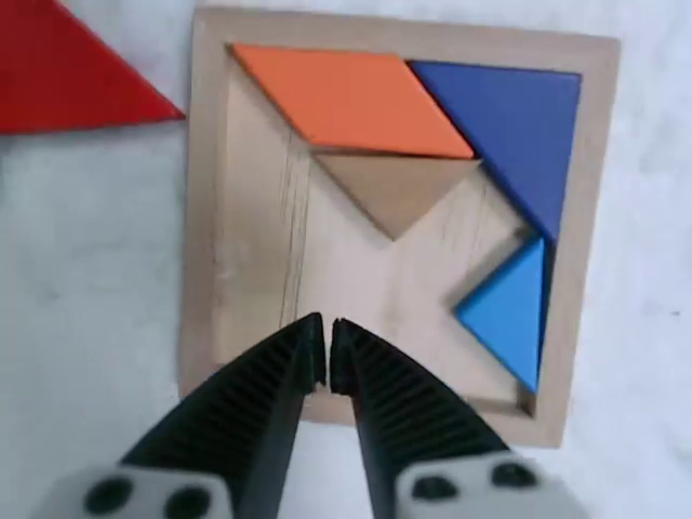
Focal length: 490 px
| line length point (573,319) to the dark blue wooden triangle at (519,120) | 63 millimetres |
| line length the orange wooden parallelogram at (347,97) to the red wooden triangle at (65,77) | 92 millimetres |
| line length the light blue wooden triangle at (513,313) to the small plain wooden triangle at (396,189) | 54 millimetres |
| line length point (195,441) to the tray at (204,216) | 92 millimetres |
| line length point (477,331) to point (637,310) | 52 millimetres |
